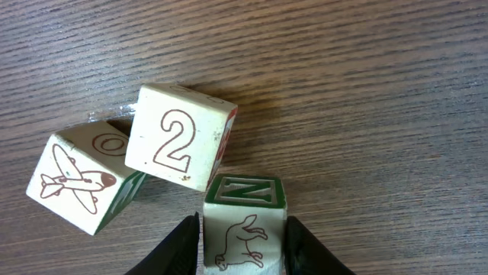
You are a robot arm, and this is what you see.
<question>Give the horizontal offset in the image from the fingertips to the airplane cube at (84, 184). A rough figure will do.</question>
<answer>Best guess: 2 in left.</answer>
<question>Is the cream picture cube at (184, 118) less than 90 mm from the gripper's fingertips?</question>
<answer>Yep.</answer>
